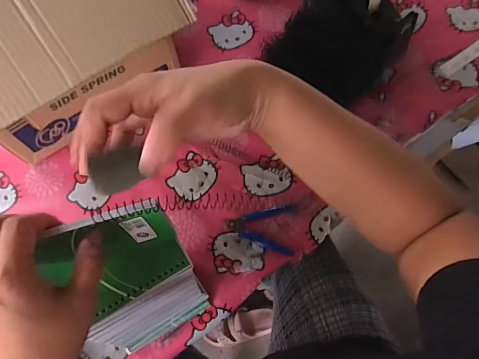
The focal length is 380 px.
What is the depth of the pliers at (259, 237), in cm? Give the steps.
Edges: (231, 222), (293, 255)
Physical span across the line of sight ≈ 11.6 cm
Span in pixels = √((293 − 231)² + (255 − 222)²) = 70 px
Depth = focal length × physical span ÷ span in pixels = 380 × 11.6 ÷ 70 = 63.0 cm
